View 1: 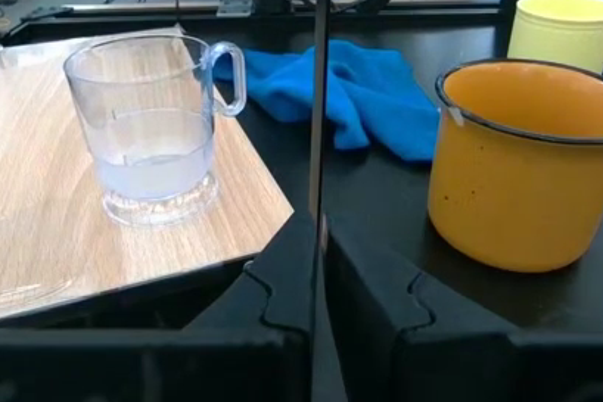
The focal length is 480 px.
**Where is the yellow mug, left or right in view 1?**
right

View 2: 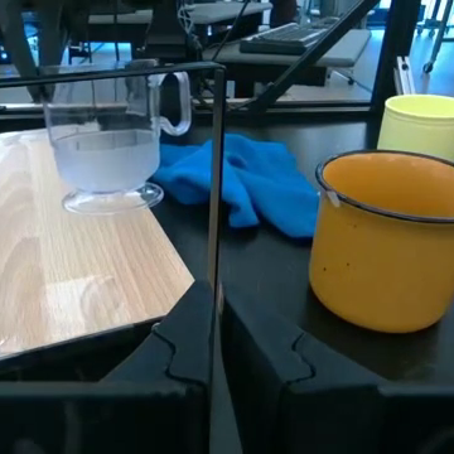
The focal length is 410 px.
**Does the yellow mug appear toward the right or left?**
right

